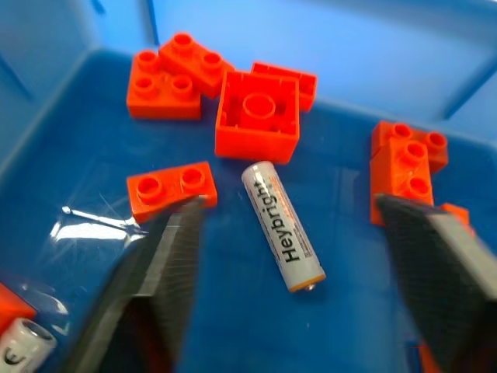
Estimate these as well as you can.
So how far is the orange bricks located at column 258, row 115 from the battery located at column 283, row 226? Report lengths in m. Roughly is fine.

Somewhere around 0.05m.

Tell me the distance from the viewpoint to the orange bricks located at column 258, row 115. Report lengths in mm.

Close to 138mm.

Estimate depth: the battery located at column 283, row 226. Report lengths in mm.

That's 124mm.

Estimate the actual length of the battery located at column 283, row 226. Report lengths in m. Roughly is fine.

Best guess, 0.05m.

